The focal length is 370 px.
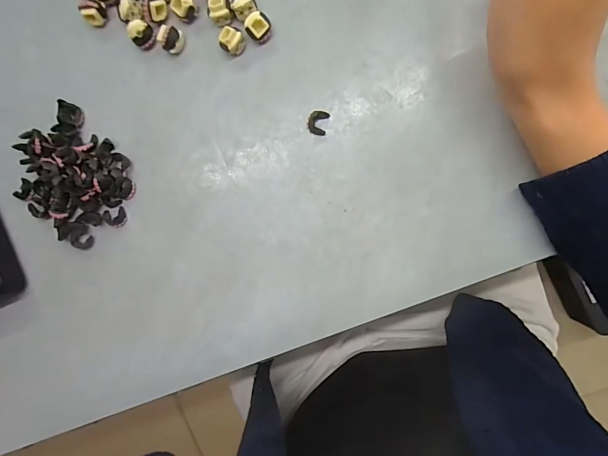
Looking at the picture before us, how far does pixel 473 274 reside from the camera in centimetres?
24.9

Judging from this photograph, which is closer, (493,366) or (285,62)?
(285,62)

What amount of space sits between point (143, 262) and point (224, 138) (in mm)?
108

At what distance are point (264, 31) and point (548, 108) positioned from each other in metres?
0.174

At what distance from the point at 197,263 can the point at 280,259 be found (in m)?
0.061

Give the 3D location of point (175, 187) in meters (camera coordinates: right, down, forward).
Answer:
(-0.092, -0.029, 0.267)

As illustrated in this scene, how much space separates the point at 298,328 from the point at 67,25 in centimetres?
27.0

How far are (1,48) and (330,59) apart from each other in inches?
9.16

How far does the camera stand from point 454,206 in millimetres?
248

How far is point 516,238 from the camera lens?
24.3 cm

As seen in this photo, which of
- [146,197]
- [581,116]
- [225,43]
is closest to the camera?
[581,116]

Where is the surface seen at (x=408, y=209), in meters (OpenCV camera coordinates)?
(0.070, -0.012, 0.252)

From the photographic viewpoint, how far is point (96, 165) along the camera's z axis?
25.4 cm

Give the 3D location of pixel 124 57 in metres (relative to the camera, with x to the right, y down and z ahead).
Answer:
(-0.127, -0.121, 0.265)

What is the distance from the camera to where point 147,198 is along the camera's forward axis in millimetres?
269

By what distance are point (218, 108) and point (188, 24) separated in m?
0.060

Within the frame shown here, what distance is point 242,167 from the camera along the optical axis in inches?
10.27

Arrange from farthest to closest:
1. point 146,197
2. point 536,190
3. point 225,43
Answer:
1. point 146,197
2. point 225,43
3. point 536,190

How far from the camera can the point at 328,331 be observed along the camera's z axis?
258 millimetres

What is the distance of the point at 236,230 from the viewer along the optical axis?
10.47 inches

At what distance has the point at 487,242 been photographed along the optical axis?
24.7 centimetres

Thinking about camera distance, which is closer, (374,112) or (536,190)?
(536,190)
